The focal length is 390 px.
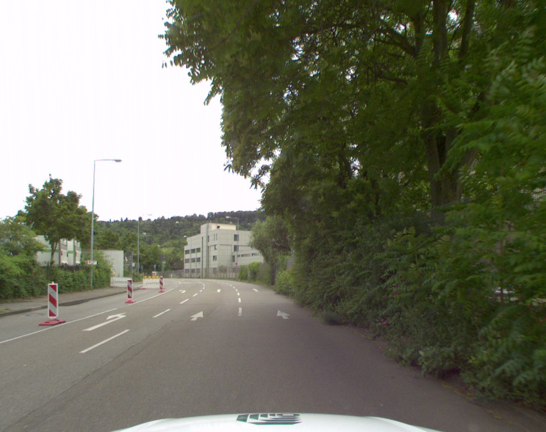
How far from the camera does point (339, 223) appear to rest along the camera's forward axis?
11.1 meters

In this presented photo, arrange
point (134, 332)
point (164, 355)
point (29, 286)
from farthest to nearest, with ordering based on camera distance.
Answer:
point (29, 286) → point (134, 332) → point (164, 355)

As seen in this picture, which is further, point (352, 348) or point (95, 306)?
point (95, 306)

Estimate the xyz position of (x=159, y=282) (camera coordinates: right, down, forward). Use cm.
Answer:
(-1173, 681, 3896)

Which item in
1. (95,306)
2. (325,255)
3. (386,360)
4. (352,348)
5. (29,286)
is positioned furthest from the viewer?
(29,286)

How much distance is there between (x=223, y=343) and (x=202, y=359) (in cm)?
142

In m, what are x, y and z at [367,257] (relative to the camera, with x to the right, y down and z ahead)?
(2.00, 0.88, 8.19)

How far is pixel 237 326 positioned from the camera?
10814mm

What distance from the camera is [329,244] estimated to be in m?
12.3

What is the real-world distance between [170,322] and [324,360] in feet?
23.6

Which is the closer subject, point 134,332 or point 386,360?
point 386,360

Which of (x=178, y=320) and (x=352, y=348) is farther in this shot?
(x=178, y=320)

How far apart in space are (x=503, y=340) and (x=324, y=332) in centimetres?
609

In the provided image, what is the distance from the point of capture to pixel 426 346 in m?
4.81

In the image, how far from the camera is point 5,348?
7.91 m

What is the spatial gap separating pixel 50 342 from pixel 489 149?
30.1ft

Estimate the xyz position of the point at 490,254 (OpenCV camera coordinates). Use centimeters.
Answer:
(211, 38, 378)

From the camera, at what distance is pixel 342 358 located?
6565 millimetres

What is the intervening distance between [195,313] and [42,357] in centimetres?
804

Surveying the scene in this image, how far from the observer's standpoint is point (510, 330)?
400 cm

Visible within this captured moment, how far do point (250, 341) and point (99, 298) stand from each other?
794 inches

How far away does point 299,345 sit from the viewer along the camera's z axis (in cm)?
781

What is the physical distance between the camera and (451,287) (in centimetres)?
472
